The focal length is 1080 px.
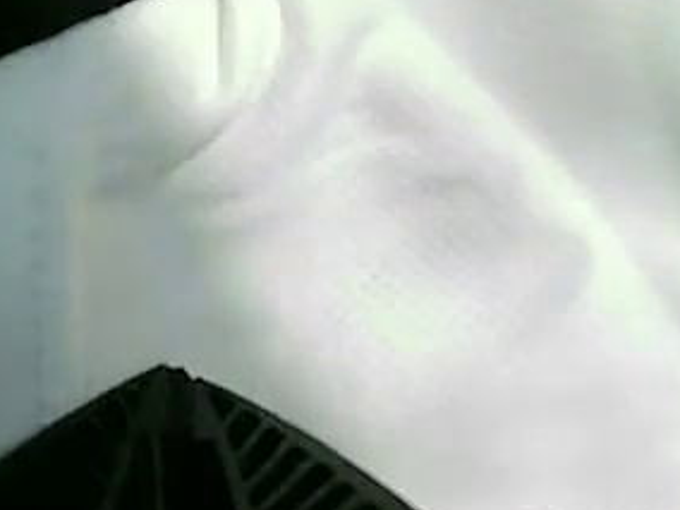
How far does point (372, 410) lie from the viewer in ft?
0.479

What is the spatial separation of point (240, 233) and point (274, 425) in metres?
0.029

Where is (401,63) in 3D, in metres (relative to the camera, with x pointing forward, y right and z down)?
(0.141, 0.008, -0.025)

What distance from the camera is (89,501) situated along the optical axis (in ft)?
0.350

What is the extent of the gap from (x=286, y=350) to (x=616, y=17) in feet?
0.198

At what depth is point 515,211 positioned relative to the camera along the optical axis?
147 mm

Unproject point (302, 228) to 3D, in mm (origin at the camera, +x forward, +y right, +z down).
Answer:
(142, -5, -3)

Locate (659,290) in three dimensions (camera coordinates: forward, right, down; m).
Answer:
(0.154, 0.043, 0.005)

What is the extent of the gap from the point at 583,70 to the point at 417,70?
2.2cm

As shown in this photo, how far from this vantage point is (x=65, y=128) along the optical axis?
13.5cm

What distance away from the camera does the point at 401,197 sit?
5.65 inches

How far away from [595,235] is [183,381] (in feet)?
0.193

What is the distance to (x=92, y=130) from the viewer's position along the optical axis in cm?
13.5

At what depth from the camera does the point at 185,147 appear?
136 mm

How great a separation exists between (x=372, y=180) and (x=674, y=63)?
4.1 centimetres

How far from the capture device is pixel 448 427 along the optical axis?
14.9 centimetres

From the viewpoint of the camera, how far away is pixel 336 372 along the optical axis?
0.473ft
